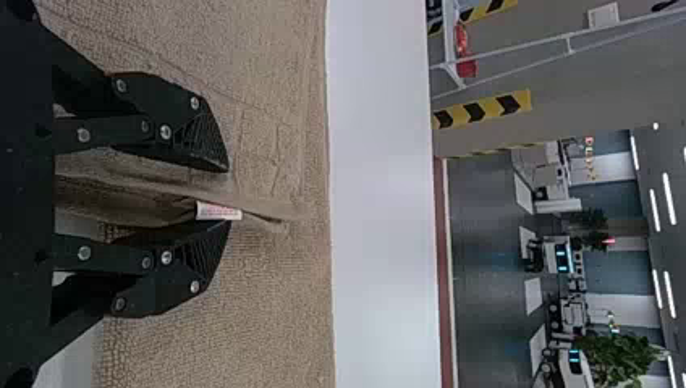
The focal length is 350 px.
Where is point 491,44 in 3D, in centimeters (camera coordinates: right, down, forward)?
(84.3, -87.5, 206.1)

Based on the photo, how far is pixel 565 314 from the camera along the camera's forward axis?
7663 millimetres

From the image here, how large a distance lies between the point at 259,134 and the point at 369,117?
0.179 meters

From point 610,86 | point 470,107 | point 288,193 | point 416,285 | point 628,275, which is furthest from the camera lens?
point 628,275

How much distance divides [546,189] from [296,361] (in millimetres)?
9161

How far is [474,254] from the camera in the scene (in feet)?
12.082

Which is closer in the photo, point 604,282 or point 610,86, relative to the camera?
point 610,86

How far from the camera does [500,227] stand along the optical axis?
479.8 centimetres

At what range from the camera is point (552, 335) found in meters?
7.453

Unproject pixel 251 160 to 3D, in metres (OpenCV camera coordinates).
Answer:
(-0.064, -0.021, 0.231)

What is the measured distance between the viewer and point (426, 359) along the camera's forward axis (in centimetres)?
43.2

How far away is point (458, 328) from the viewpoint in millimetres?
3063

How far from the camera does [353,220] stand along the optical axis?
343mm

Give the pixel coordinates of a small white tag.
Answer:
(219, 212)

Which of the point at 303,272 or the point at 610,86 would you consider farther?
the point at 610,86

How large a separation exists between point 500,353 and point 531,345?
1.939 m

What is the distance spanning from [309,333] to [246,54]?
205 millimetres

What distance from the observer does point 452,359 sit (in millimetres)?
2843
